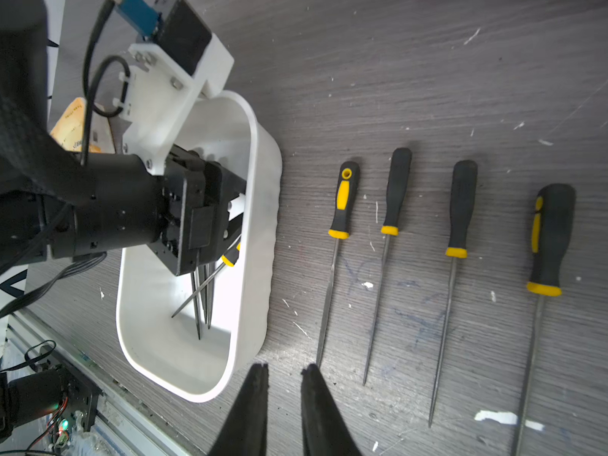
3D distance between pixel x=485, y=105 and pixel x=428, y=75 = 5 centimeters
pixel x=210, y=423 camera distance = 28 centimeters
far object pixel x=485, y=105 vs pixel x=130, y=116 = pixel x=485, y=105
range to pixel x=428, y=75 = 20 centimeters
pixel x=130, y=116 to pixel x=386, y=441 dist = 28 centimeters
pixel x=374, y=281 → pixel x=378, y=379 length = 7 centimeters
